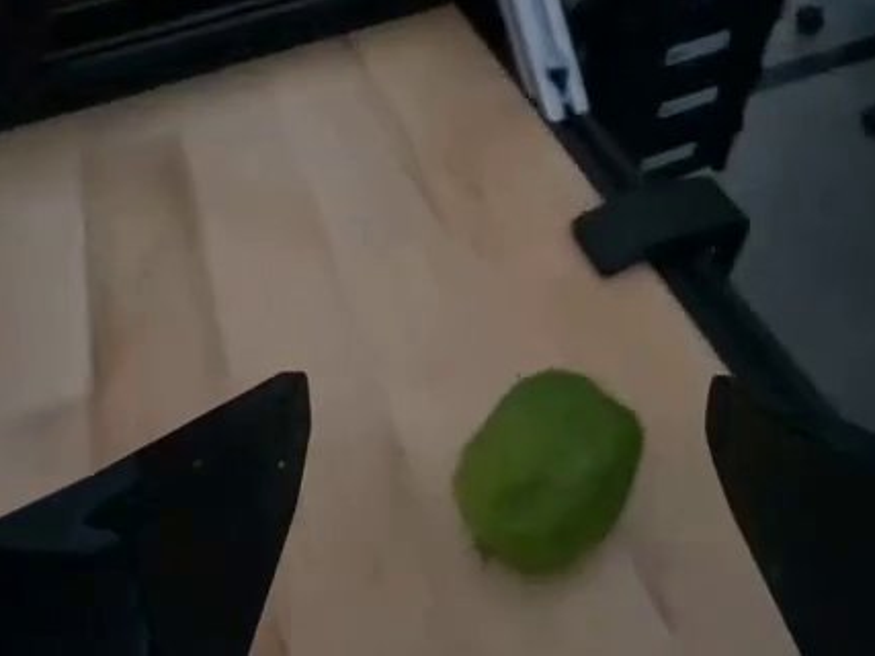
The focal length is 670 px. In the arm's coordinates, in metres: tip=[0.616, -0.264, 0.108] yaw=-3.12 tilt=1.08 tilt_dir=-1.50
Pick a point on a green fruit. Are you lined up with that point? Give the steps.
Green fruit: at (548, 470)
Spot straight below the gripper: (526, 553)
Offset right in the picture ≈ 0.006 m
Offset up in the picture ≈ 0.013 m
Picture right, in the arm's axes = (cos(yaw), sin(yaw)) = (cos(-3.12), sin(-3.12)) = (-1.000, -0.022)
Picture up, in the arm's axes = (-sin(yaw), cos(yaw)) = (0.022, -1.000)
Move = offset right * picture right + offset up * picture up = 0.006 * (-1.000, -0.022) + 0.013 * (0.022, -1.000) = (-0.006, -0.013) m
Goal = tip + move = (0.616, -0.264) + (-0.006, -0.013) = (0.610, -0.277) m
Length of the move = sqrt((-0.006)^2 + (-0.013)^2) = 0.014 m
Lined up (within 0.02 m)? 0.014 < 0.02, so yes
